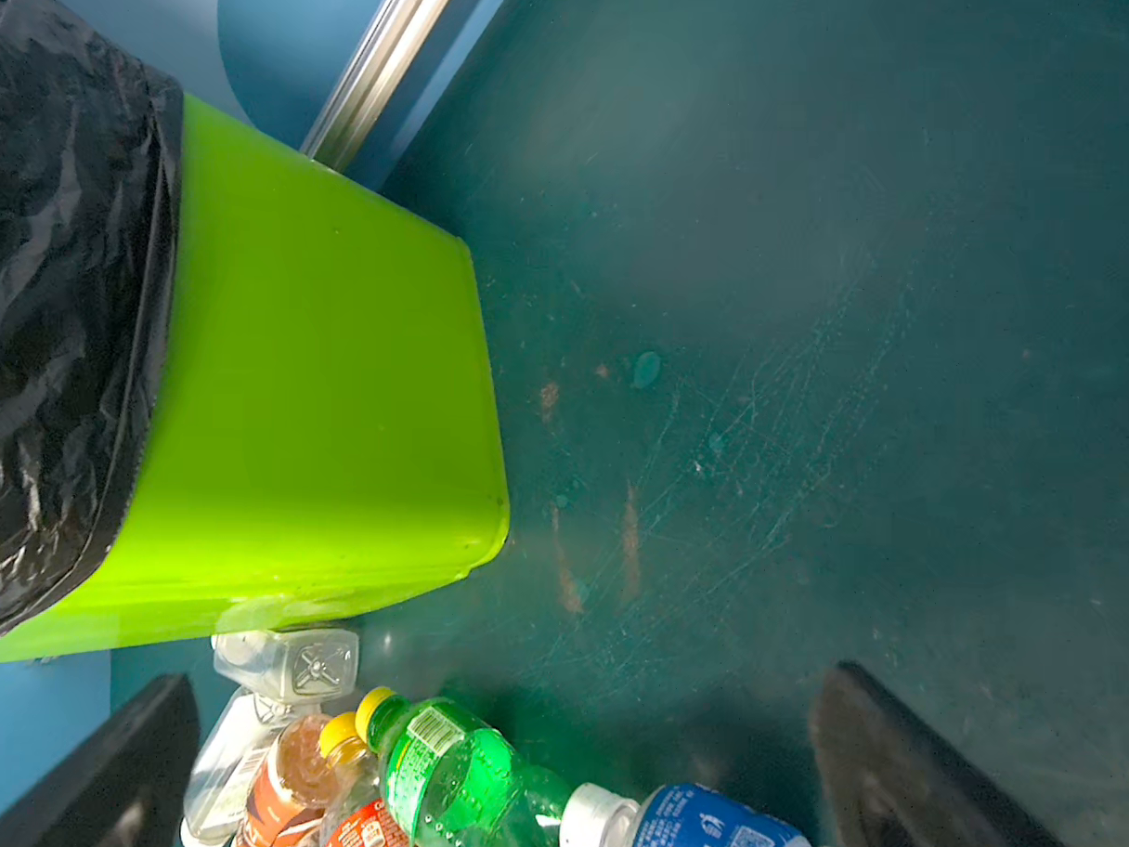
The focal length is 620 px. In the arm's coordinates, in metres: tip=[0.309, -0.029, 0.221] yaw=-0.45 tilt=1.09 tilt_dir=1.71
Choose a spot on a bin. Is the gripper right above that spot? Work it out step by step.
Bin: pixel (322, 474)
Where the gripper would land: (897, 634)
Error right in the image ≈ -0.207 m
Error up in the image ≈ 0.069 m
Image right, in the arm's axes = (cos(yaw), sin(yaw)) = (cos(-0.45), sin(-0.45)) = (0.900, -0.435)
Image up, in the arm's axes = (-sin(yaw), cos(yaw)) = (0.435, 0.900)
Move = error right × image right + error up × image up = -0.207 × (0.900, -0.435) + 0.069 × (0.435, 0.900) = (-0.156, 0.152) m
New position = tip + move = (0.309, -0.029) + (-0.156, 0.152) = (0.153, 0.123) m
Length of the move = √((-0.156)² + 0.152²) = 0.218 m
Lined up (within 0.02 m)? 0.218 ≥ 0.02, so no
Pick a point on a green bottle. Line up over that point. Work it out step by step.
Green bottle: pixel (476, 806)
Where the gripper would land: (897, 634)
Error right in the image ≈ -0.176 m
Error up in the image ≈ -0.073 m
Image right, in the arm's axes = (cos(yaw), sin(yaw)) = (cos(-0.45), sin(-0.45)) = (0.900, -0.435)
Image up, in the arm's axes = (-sin(yaw), cos(yaw)) = (0.435, 0.900)
Move = error right × image right + error up × image up = -0.176 × (0.900, -0.435) + (-0.073) × (0.435, 0.900) = (-0.190, 0.011) m
New position = tip + move = (0.309, -0.029) + (-0.190, 0.011) = (0.119, -0.018) m
Length of the move = √((-0.190)² + 0.011²) = 0.190 m
Lined up before moving (within 0.02 m)? 0.190 ≥ 0.02, so no
